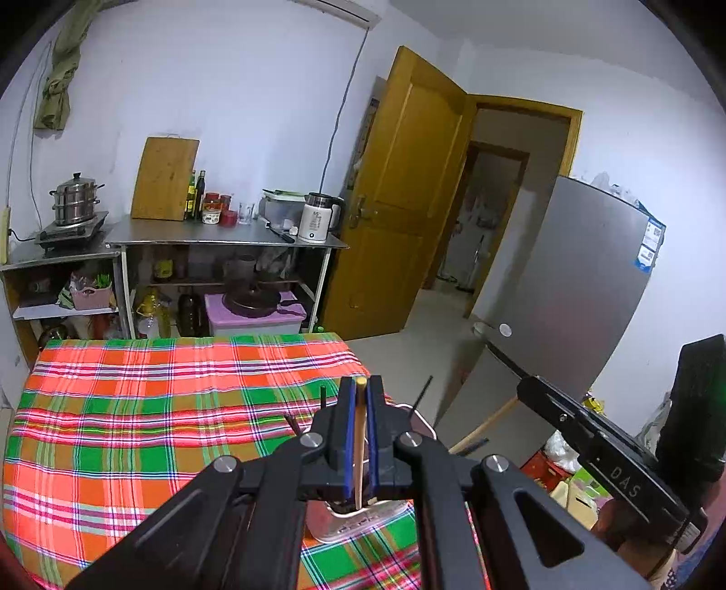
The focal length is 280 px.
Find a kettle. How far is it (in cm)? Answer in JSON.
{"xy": [321, 212], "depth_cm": 124.2}
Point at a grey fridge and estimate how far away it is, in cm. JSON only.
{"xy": [558, 326], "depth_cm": 83.7}
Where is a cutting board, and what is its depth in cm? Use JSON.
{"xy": [167, 158], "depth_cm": 99.9}
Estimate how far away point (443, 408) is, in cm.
158.3
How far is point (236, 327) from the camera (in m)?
1.26
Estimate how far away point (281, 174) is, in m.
1.45
